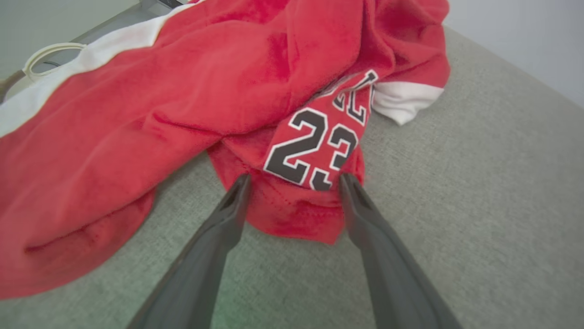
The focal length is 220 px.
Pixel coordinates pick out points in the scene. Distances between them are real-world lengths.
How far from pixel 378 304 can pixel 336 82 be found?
8.6 centimetres

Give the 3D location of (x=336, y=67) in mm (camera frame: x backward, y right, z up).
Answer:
(-91, 18, 44)

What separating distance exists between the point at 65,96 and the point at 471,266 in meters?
0.244

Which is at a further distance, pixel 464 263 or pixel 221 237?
pixel 464 263

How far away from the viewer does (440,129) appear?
0.136 metres

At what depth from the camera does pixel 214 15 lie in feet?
0.544

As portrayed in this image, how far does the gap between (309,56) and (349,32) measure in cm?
1.9

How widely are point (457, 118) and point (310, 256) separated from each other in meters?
0.133

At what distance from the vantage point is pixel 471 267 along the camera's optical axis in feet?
0.328

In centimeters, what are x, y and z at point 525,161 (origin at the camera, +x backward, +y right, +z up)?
(-13.4, 14.7, 0.8)

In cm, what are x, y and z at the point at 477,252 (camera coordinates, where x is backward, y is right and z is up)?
(-10.3, 8.9, -3.8)

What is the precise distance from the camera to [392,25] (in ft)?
0.346

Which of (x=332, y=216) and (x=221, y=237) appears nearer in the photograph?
(x=221, y=237)

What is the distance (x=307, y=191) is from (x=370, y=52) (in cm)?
6.7

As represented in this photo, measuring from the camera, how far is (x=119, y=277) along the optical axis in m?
0.089

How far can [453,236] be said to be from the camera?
106 mm

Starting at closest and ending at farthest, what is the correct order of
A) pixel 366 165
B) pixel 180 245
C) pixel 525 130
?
pixel 180 245 → pixel 366 165 → pixel 525 130

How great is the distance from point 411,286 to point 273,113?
0.080 metres

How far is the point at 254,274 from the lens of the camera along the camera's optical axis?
0.304 feet

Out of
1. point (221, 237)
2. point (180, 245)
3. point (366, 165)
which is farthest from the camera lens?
point (366, 165)

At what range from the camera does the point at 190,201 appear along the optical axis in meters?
0.103

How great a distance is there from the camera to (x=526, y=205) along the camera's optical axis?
11.8cm

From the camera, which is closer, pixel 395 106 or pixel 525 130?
pixel 395 106
